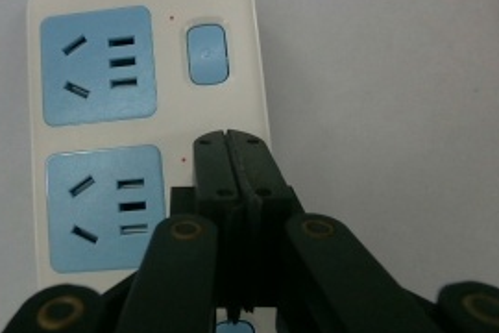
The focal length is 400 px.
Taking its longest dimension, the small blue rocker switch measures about 1.8 centimetres.
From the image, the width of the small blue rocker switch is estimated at 1.1 centimetres.
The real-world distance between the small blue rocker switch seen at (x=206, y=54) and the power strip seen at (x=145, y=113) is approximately 2.5 centimetres.
